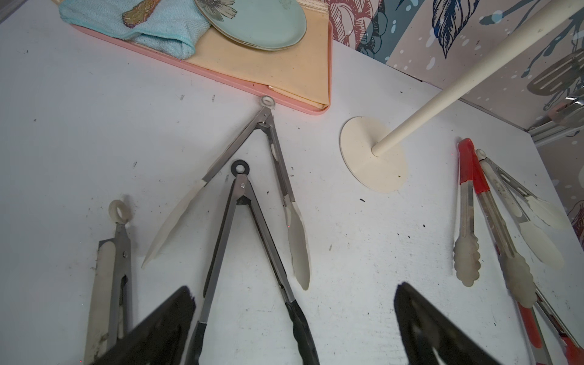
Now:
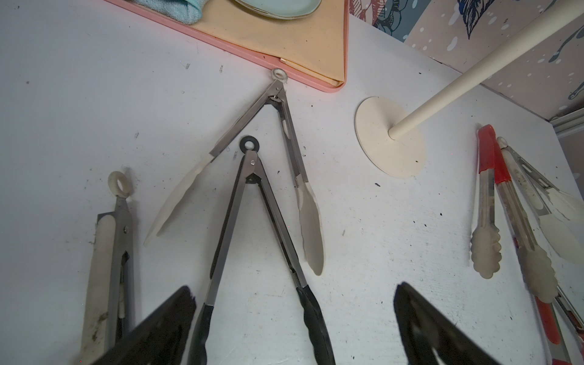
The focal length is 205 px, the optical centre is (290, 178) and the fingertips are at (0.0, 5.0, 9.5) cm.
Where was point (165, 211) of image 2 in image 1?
[161, 235]
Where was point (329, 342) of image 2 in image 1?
[316, 355]
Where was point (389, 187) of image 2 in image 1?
[373, 202]
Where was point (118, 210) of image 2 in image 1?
[118, 236]
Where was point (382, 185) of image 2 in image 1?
[366, 200]
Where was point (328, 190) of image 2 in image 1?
[315, 208]
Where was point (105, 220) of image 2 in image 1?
[106, 246]
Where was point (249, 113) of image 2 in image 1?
[240, 139]
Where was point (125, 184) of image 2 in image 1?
[124, 211]
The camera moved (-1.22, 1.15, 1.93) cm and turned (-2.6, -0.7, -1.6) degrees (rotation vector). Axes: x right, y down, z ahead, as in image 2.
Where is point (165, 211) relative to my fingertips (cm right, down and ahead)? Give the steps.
Match in image 1: (161, 235)
Lens distortion: small, but non-square pixels can throw off triangulation
Depth ≈ 17.9 cm
Right of the camera ≈ -10.9 cm
Down from the camera ≈ 2.7 cm
Offset = (right, down, depth) - fingertips = (-10.9, 2.7, 17.9) - (0.0, 5.0, 9.5) = (-10.9, -2.3, 8.4) cm
Between the fingers? no
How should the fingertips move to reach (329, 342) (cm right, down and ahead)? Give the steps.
Match in image 1: (316, 355)
Lens distortion: small
Corrected for the turn = (316, 355) rotated by (2.6, 0.7, 1.6) degrees = (313, 340)
Parallax in x = 313 - 329 = -16 px
Pixels from centre = 313 - 290 = 23 px
Depth = (focal length * move right - pixels from centre * move ahead) / parallax = (205 * (-1.22) - 23 * 1.93) / (-16) = (-250.1 - 44.39) / (-16) = -294.49 / (-16) = 18.4 cm
Right of the camera ≈ 3.5 cm
Down from the camera ≈ 13.8 cm
Offset = (right, down, depth) - fingertips = (3.5, 13.8, 18.4) - (0.0, 5.0, 9.5) = (3.5, 8.8, 8.9) cm
Between the fingers? no
